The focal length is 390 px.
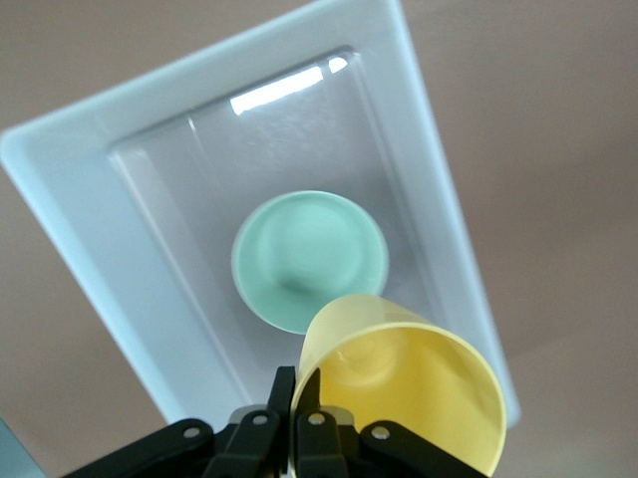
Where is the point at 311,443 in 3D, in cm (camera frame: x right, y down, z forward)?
(-0.3, 5.4, 10.4)

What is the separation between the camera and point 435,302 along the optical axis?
1.205 feet

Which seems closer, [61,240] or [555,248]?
[61,240]

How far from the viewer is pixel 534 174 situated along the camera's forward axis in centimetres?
34.1

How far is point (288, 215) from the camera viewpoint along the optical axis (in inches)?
13.26

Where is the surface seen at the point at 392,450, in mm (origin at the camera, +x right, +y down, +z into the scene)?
(18, 55, 101)

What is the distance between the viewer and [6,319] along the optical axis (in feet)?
1.161

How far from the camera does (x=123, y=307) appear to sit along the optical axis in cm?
27.8

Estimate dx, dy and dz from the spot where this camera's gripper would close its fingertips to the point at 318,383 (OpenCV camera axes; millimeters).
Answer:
(9, -8, -14)

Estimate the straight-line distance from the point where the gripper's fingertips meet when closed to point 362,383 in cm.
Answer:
7.1

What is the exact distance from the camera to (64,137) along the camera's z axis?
0.249 metres

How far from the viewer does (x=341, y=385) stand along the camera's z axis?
0.719ft

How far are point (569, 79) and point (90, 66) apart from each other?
38.8cm

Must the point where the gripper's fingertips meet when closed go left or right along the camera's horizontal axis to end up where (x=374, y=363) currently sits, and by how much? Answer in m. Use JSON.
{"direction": "right", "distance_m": 0.041}

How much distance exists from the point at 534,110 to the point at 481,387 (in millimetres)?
263

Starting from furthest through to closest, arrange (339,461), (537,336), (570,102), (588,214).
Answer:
(537,336) → (588,214) → (570,102) → (339,461)

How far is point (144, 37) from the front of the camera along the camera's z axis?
0.295m

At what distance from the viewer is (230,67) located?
0.249 metres

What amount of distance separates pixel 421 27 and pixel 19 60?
0.312m

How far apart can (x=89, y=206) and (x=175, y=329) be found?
0.124 m

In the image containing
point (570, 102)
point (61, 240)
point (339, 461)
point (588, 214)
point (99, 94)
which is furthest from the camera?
point (588, 214)

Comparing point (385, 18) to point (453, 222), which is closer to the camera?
point (385, 18)

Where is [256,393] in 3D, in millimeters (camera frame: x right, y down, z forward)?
(-66, 151, 386)

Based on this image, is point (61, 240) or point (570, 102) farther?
point (570, 102)

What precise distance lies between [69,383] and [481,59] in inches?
18.91

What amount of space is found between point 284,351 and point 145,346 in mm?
132

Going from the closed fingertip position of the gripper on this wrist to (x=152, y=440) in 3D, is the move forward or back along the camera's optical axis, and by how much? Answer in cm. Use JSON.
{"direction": "back", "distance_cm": 5.9}
